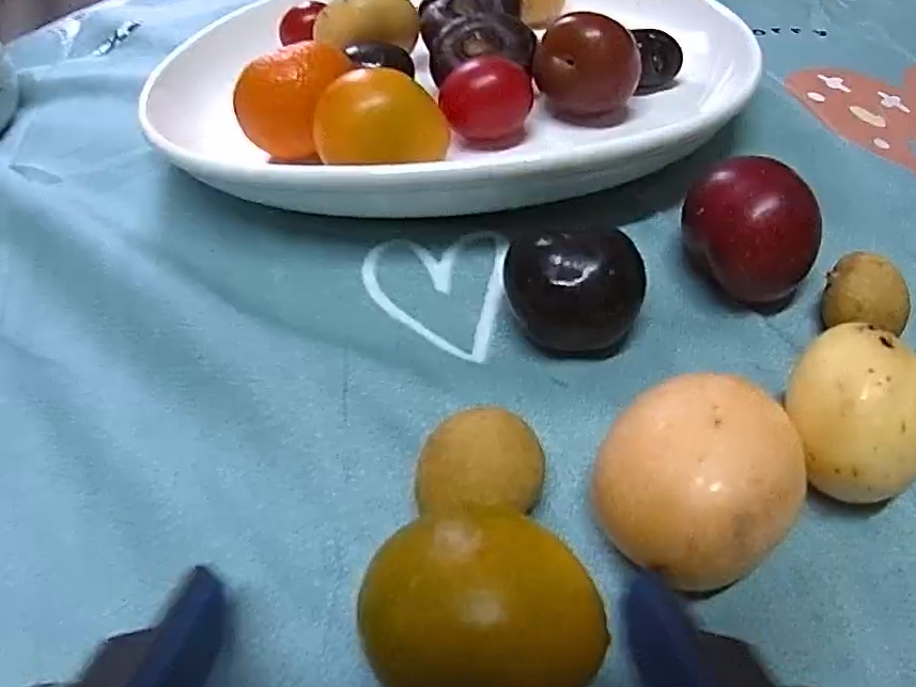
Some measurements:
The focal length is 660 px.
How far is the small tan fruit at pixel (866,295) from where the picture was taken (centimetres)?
14 centimetres
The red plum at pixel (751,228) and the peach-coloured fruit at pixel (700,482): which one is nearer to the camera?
the peach-coloured fruit
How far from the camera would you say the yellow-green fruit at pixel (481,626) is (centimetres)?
9 centimetres
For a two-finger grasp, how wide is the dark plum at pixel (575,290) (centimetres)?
3 centimetres
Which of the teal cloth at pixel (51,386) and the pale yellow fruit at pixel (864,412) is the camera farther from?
the teal cloth
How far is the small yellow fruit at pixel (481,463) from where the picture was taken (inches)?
5 inches
